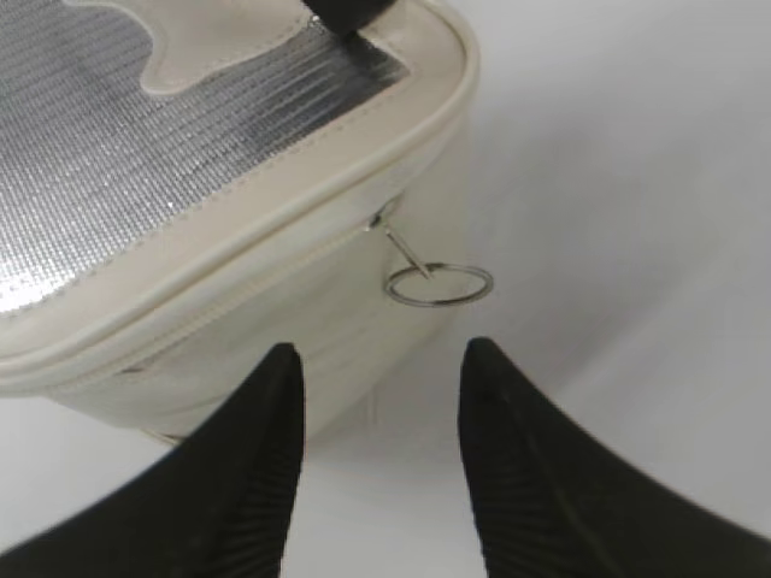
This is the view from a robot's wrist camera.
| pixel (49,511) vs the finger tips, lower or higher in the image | Lower |
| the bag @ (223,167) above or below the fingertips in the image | Above |
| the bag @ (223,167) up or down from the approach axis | Up |
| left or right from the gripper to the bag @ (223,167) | Left |
